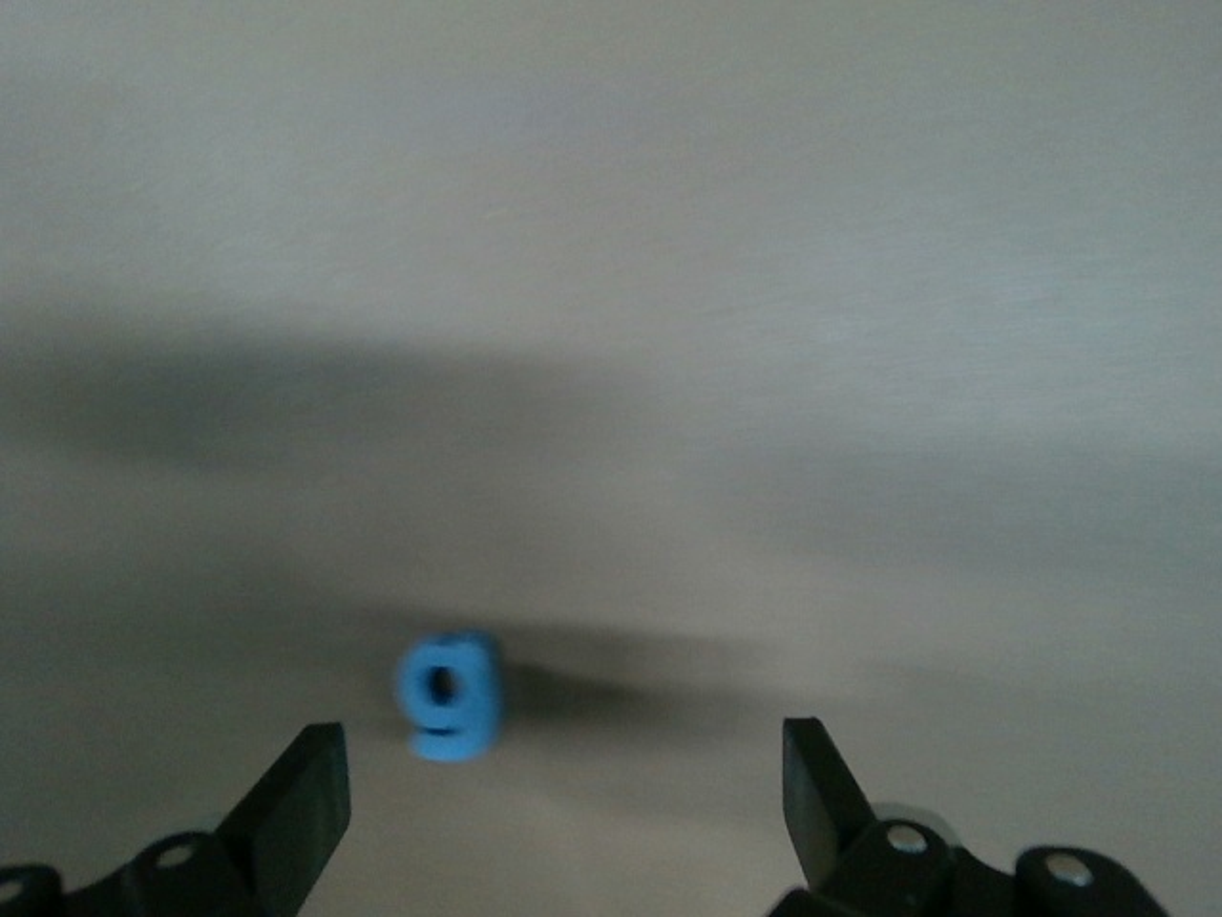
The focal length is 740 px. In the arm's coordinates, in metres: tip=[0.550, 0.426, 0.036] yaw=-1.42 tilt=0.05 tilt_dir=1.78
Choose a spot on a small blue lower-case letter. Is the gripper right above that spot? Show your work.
Small blue lower-case letter: pixel (447, 682)
Spot straight below the gripper: (581, 664)
Offset right in the picture ≈ -0.036 m
Offset up in the picture ≈ -0.005 m
Picture right, in the arm's axes = (cos(yaw), sin(yaw)) = (cos(-1.42), sin(-1.42)) = (0.150, -0.989)
Picture up, in the arm's axes = (-sin(yaw), cos(yaw)) = (0.989, 0.150)
Move = offset right * picture right + offset up * picture up = -0.036 * (0.150, -0.989) + (-0.005) * (0.989, 0.150) = (-0.010, 0.035) m
New position = tip + move = (0.550, 0.426) + (-0.010, 0.035) = (0.540, 0.461) m
Length of the move = sqrt((-0.010)^2 + 0.035^2) = 0.036 m
Lined up (within 0.02 m)? 0.036 >= 0.02, so no
